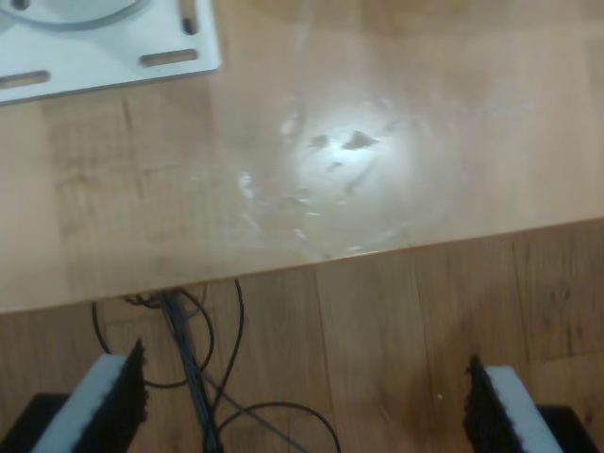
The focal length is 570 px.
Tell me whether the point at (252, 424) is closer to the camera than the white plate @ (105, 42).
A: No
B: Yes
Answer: A: No
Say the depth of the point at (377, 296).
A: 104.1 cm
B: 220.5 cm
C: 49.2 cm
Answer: A: 104.1 cm
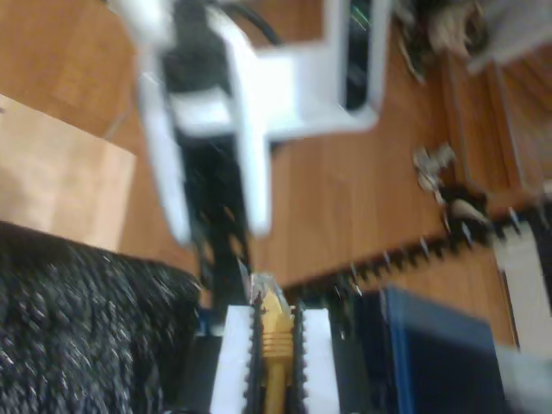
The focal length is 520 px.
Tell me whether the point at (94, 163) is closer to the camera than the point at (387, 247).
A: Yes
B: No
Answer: A: Yes
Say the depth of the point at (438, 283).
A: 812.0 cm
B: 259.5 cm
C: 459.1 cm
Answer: B: 259.5 cm
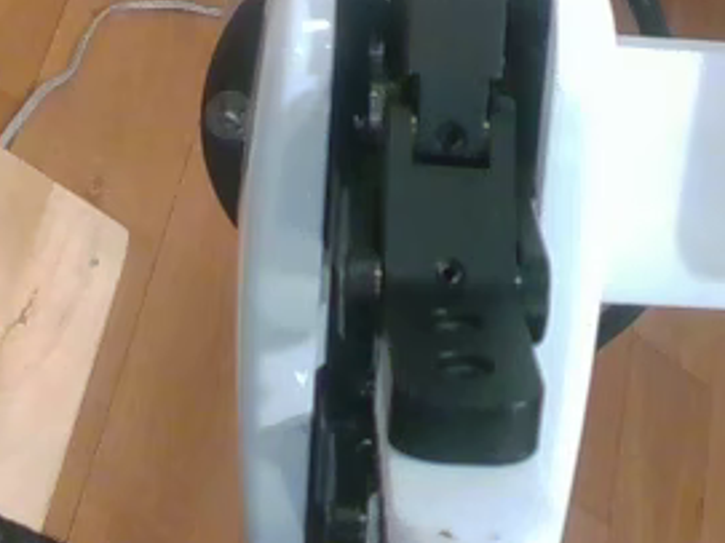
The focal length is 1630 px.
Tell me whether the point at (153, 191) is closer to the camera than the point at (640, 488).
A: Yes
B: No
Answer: A: Yes
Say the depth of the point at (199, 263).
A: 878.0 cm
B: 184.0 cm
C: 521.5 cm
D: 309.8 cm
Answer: B: 184.0 cm
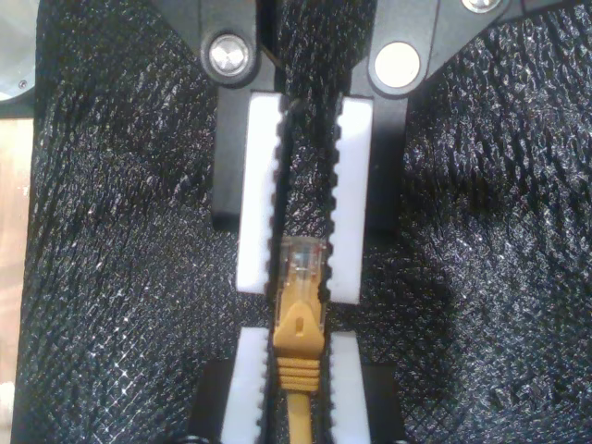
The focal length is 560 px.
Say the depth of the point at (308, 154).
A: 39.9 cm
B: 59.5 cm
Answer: A: 39.9 cm
